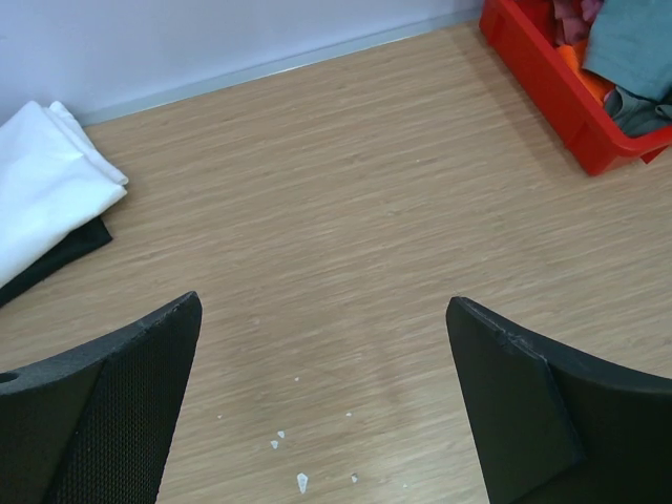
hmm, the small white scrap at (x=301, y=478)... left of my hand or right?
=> left
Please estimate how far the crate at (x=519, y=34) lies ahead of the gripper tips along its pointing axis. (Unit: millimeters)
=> 390
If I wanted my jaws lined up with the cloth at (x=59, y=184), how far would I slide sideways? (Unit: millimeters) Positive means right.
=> -301
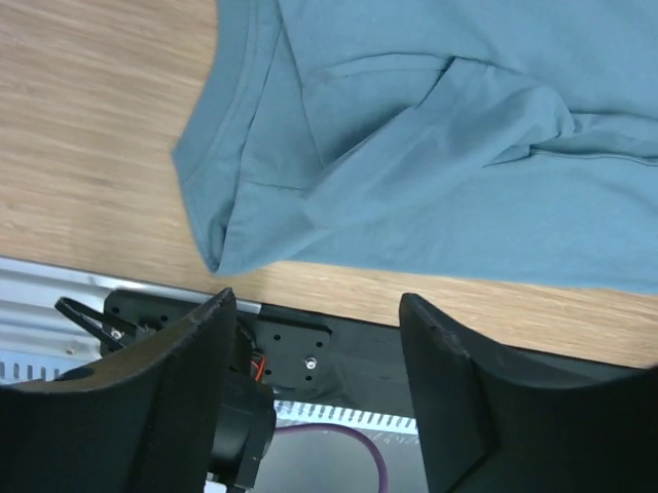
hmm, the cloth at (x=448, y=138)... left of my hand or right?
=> right
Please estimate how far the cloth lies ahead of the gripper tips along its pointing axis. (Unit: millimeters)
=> 194
